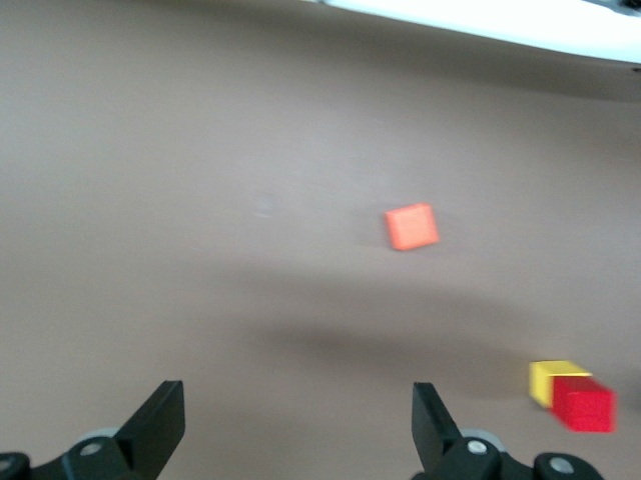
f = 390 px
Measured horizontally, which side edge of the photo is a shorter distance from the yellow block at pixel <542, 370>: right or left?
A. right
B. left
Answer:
A.
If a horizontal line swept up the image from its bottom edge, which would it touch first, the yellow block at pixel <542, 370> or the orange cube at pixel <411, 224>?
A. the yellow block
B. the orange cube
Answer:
A.
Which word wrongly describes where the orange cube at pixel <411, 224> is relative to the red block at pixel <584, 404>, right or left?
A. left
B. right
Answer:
B.
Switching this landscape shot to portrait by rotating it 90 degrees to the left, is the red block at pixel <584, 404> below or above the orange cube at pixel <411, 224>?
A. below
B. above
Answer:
B.
